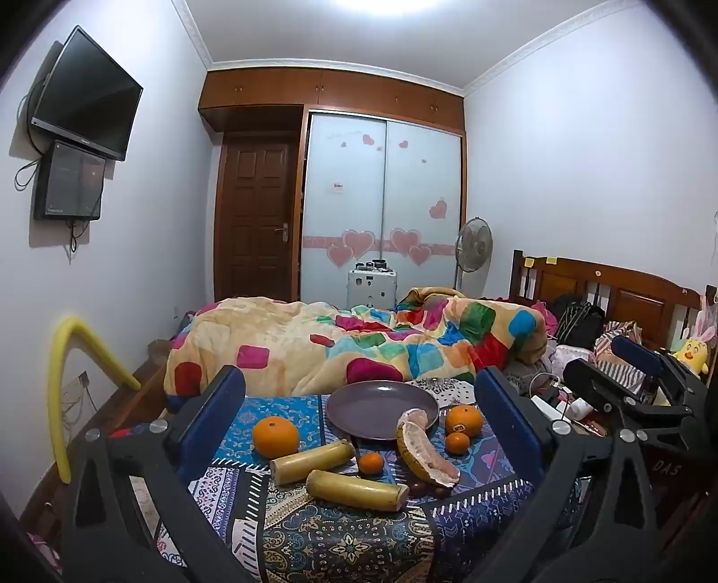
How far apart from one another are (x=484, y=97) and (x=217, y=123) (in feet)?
8.549

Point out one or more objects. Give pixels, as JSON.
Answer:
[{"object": "patterned cloth", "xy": [341, 543]}]

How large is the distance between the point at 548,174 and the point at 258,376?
1.922 metres

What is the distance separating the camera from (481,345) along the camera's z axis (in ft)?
2.783

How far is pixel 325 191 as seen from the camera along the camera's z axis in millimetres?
2205

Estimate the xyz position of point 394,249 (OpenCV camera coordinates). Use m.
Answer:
(0.300, -0.345, 2.373)

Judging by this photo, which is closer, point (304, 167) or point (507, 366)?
point (507, 366)

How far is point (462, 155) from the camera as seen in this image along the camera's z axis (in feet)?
7.639

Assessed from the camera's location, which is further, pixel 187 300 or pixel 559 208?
pixel 187 300

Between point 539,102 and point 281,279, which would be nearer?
point 539,102

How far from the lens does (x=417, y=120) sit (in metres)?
2.175

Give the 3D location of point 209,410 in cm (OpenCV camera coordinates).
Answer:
(-5.1, 4.2, 7.8)

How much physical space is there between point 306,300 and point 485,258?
4.977ft

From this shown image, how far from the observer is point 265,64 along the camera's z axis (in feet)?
5.867

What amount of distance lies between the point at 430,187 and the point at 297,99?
56.95 inches

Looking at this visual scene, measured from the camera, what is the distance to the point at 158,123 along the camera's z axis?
4.030ft

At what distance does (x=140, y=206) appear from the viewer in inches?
49.56

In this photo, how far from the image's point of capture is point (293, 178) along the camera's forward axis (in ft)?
8.727
